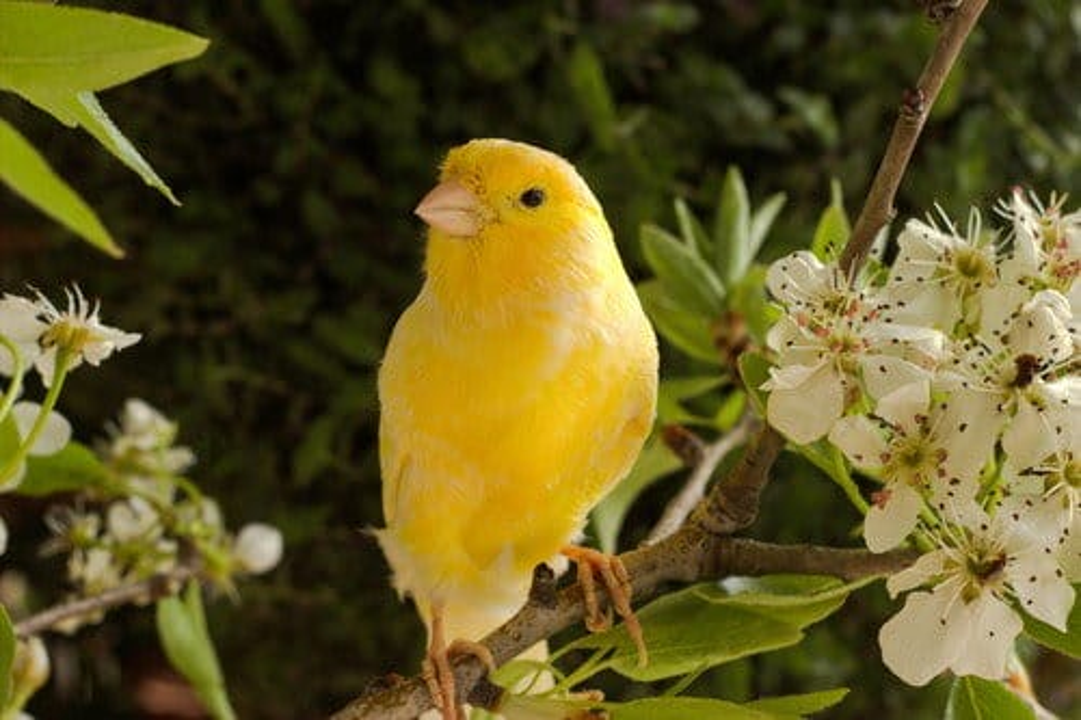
1. Figure out whether the small white flower at 971,602 or point 699,329 is nearer the camera.
The small white flower at 971,602.
2. Give the depth of the green leaf at 718,623 relative to the camera.
Approx. 15.9 in.
3. How far back from the lens is point 906,338?
Approx. 14.6 in.
4. Please tell me the depth of point 483,418 as seen from the camera.
Approx. 15.4 in.
5. depth from camera for point 498,277
Approx. 15.7 in.
